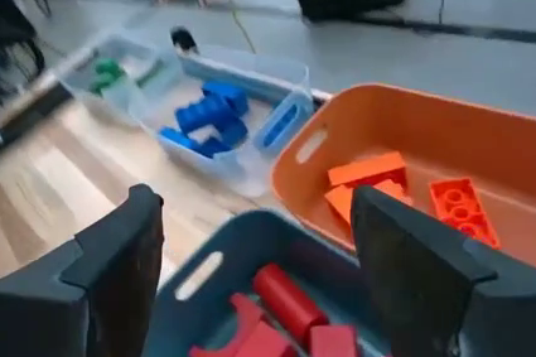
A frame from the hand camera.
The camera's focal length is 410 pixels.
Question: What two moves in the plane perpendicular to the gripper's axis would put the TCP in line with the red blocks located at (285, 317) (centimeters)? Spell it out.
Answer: Four centimetres to the right; eighteen centimetres down

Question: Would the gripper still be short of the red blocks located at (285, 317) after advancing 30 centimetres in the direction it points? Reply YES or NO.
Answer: NO

